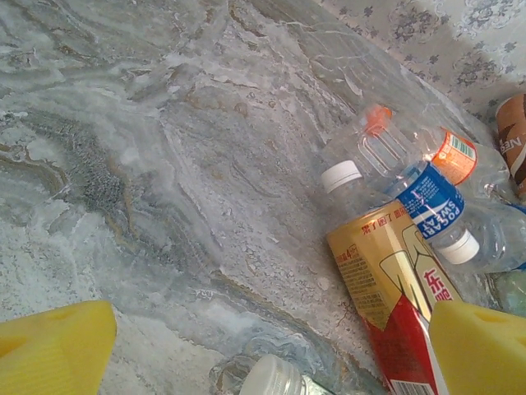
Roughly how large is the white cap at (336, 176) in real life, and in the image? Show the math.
Actual span ≈ 2.9 cm
Edges: (323, 183), (356, 167)
Span in pixels = √((356 - 323)² + (183 - 167)²) = 37 px
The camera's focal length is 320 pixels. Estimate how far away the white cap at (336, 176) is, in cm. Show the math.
Distance from the camera = focal length × actual span / span in pixels = 320 × 2.9 / 37 = 25.1 cm
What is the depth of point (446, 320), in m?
0.084
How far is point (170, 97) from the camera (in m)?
0.268
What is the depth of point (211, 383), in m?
0.199
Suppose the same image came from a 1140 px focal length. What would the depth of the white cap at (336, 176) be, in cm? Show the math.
Distance from the camera = focal length × actual span / span in pixels = 1140 × 2.9 / 37 = 89.4 cm
